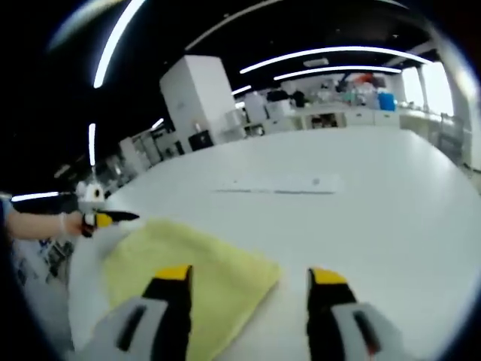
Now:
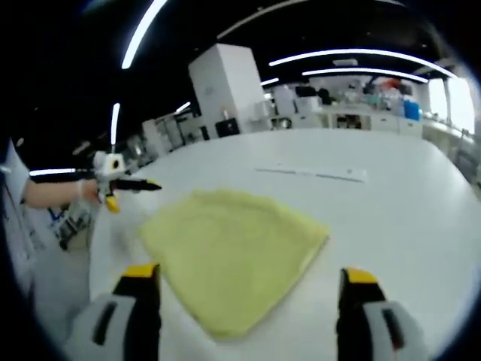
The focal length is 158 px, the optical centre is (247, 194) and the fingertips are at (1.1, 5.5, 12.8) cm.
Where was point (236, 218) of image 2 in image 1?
[177, 257]
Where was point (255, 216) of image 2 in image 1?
[194, 256]
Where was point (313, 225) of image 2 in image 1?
[257, 268]
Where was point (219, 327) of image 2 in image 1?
out of view
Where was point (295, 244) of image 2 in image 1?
[235, 290]
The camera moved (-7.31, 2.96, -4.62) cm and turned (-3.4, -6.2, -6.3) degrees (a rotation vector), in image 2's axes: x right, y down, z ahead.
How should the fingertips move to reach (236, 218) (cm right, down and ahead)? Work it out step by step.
In image 1: (177, 257)
Lens distortion: too large to triangulate
Estimated depth: about 27.5 cm
Right of the camera = (x - centre x) * depth / focal length = (236 - 247) * 27.5 / 158 = -1.9 cm
Down from the camera = (y - centre y) * depth / focal length = (218 - 194) * 27.5 / 158 = 4.2 cm
Offset = (right, down, depth) - fingertips = (-1.9, 4.2, 27.5) - (1.1, 5.5, 12.8) = (-3.0, -1.3, 14.7) cm
Would closing now pinch that exact spot? no
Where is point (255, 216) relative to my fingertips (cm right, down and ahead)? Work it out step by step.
In image 1: (194, 256)
Lens distortion: too large to triangulate
Estimated depth: about 26.2 cm
Right of the camera: about 1.4 cm
Down from the camera: about 3.8 cm
Offset = (right, down, depth) - fingertips = (1.4, 3.8, 26.2) - (1.1, 5.5, 12.8) = (0.3, -1.7, 13.4) cm
Would closing now pinch that exact spot? no
